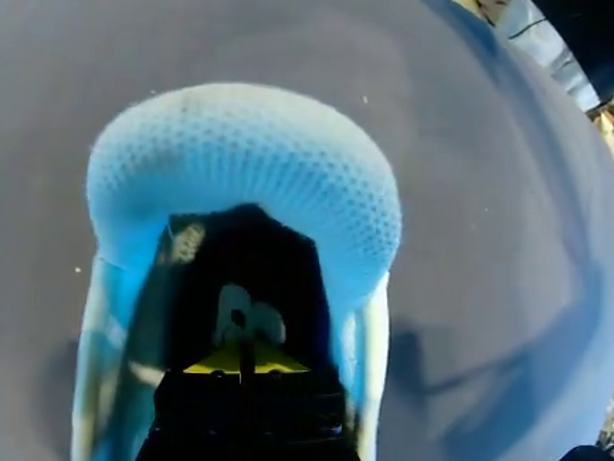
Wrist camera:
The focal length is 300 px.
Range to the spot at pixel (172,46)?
15.2 cm
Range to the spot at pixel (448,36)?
23.3 cm
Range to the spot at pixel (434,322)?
16.6 cm
